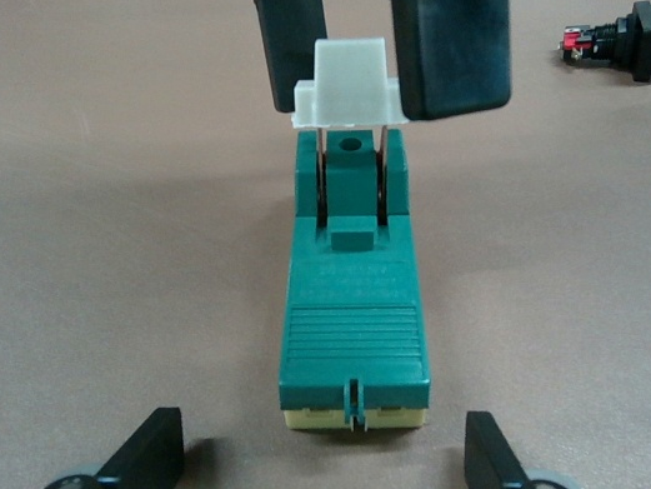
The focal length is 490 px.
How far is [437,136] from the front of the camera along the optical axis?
0.875 ft

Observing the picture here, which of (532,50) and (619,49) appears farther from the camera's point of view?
(532,50)

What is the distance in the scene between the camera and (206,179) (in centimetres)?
25.0

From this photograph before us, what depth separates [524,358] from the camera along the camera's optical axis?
166mm

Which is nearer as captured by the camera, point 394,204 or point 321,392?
point 321,392

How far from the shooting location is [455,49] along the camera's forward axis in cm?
12.1

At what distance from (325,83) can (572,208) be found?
128mm

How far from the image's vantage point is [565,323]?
0.573 feet

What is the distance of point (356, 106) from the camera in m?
0.183

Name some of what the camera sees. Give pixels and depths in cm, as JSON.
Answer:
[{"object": "load switch", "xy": [352, 313], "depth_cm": 14.9}]

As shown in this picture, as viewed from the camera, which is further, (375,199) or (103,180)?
(103,180)

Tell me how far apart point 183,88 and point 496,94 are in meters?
0.246

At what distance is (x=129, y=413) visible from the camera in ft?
0.529

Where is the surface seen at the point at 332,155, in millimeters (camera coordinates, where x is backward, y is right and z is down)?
(-179, 3, -32)

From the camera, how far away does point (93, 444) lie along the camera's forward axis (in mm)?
154

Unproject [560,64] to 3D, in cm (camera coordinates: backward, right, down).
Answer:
(-32.2, 16.0, -12.3)

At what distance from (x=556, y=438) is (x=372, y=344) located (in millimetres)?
66

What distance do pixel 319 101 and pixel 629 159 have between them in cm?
17.2
